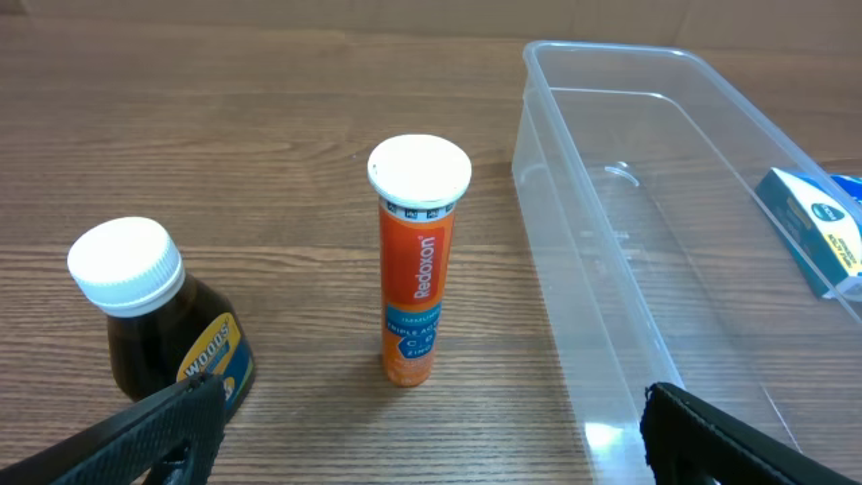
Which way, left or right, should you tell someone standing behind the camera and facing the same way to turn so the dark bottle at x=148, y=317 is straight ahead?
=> left
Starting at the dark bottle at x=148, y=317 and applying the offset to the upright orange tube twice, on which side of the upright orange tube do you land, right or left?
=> right
